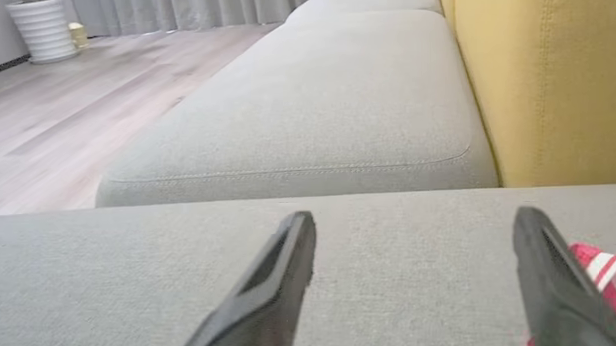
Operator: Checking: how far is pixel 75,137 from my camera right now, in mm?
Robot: around 2040 mm
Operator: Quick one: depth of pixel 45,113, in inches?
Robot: around 94.1 in
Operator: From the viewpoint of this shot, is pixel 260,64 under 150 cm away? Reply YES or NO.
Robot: YES
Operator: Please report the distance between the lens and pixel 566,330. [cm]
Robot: around 7.3 cm
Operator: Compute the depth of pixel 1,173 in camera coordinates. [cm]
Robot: around 180.5 cm
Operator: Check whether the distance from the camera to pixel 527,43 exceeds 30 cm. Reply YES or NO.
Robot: YES
